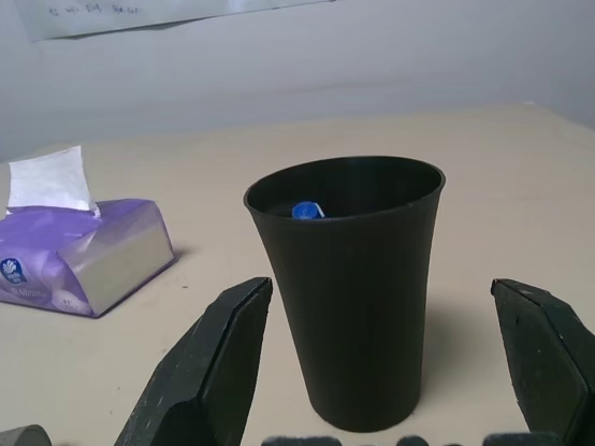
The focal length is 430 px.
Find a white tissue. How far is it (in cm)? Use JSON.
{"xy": [51, 180], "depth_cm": 34.8}
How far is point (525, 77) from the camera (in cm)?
134.1
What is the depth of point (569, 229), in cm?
37.9
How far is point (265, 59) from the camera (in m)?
1.36
